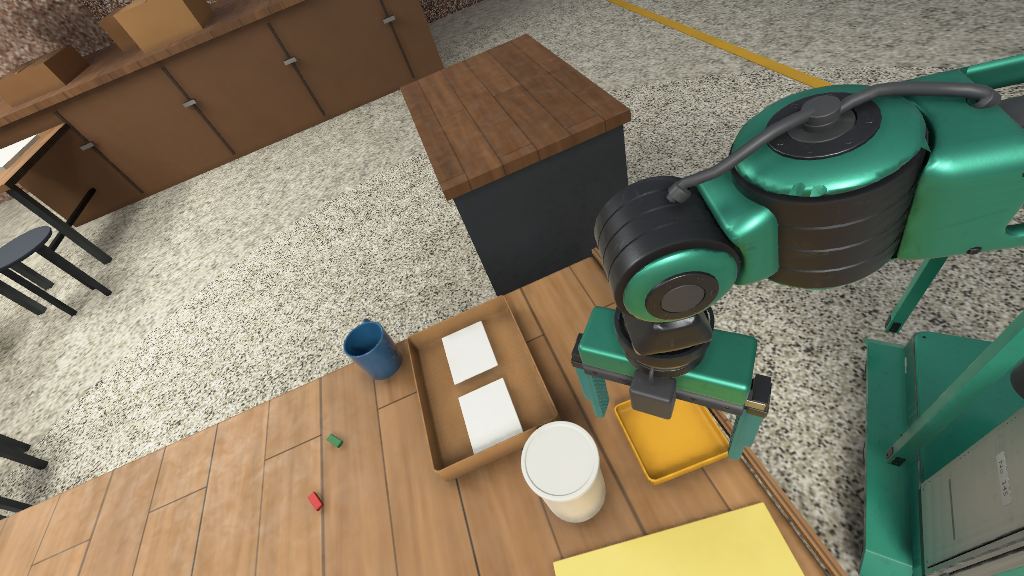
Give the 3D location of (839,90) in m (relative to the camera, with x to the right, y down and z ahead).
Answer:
(0.163, -0.099, 0.220)

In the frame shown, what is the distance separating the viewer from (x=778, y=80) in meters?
2.629

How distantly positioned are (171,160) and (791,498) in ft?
16.417

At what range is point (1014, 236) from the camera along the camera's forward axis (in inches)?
8.38

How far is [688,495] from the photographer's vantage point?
0.629m

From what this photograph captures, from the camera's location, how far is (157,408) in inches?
86.74

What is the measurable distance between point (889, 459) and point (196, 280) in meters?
3.535

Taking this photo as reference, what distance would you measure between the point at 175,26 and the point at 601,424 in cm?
454.2

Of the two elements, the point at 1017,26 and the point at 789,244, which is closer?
the point at 789,244

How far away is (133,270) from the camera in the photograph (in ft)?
10.555

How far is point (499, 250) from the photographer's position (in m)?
1.658

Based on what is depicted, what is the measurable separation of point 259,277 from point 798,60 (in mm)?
3585

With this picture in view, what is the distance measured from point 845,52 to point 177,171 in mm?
5242

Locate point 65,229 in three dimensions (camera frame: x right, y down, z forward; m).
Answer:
(-3.195, -0.419, 3.151)

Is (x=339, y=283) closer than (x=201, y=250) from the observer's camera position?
Yes

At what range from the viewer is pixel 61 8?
4.262 meters

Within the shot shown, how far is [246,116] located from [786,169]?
184.45 inches

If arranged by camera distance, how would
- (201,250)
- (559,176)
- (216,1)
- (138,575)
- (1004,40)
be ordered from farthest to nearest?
(216,1) → (201,250) → (1004,40) → (559,176) → (138,575)

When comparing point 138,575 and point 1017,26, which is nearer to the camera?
point 138,575

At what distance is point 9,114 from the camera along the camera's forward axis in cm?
335.0

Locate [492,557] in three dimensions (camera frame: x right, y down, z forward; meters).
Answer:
(-0.029, 0.394, 0.644)

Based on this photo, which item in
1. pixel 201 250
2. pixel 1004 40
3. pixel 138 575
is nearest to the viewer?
pixel 138 575

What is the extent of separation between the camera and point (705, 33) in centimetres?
325.4
